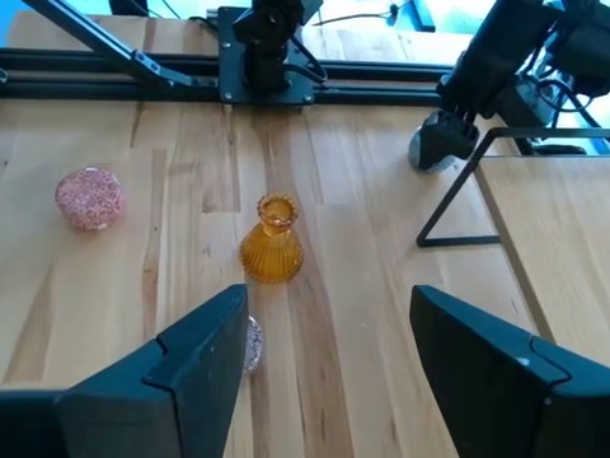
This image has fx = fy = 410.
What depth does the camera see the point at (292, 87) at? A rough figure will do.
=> 22 inches
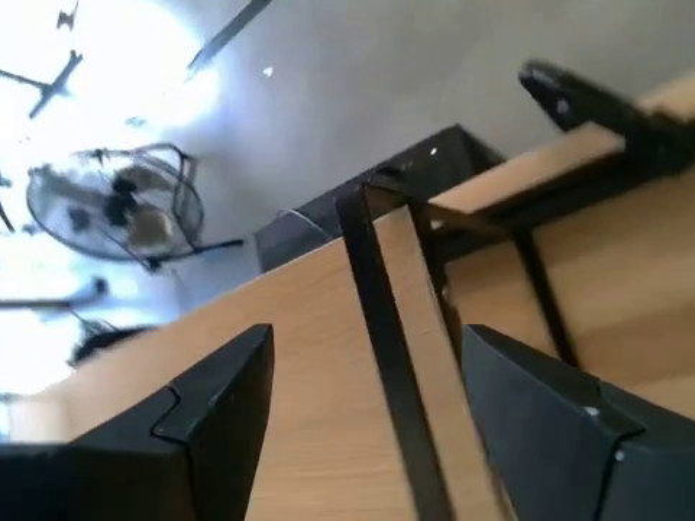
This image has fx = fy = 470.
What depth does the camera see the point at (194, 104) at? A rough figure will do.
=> 74 inches
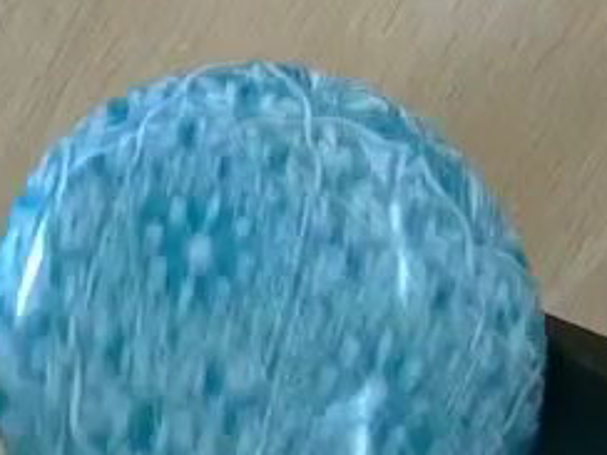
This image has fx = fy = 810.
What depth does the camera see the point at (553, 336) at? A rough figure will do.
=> 4 inches
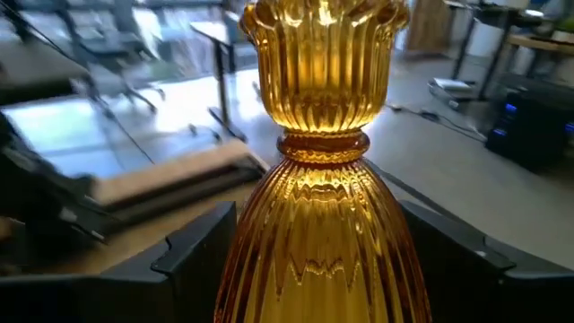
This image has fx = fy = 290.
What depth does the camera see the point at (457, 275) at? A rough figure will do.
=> 3 inches
